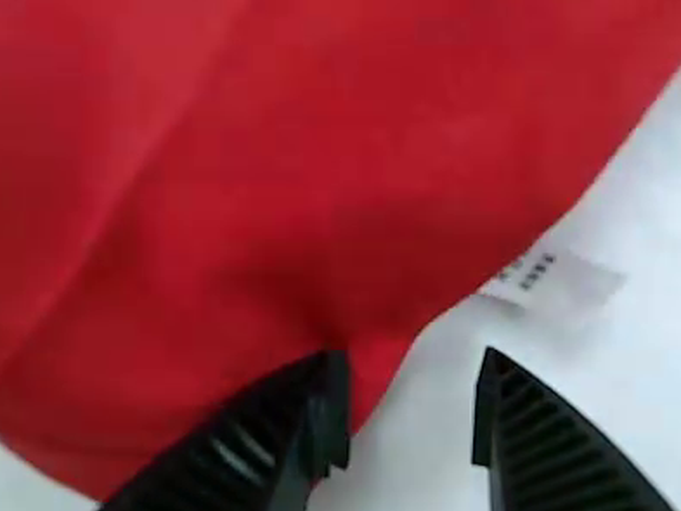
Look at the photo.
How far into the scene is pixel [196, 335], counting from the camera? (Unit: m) That's 0.132 m.
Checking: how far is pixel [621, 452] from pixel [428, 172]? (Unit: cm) That's roughly 4.9 cm.
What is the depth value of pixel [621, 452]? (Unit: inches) Pixel [621, 452] sits about 3.9 in away.
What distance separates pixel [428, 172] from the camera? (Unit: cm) It's 11.9 cm away.
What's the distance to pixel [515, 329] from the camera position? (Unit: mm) About 129 mm from the camera.
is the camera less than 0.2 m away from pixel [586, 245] Yes
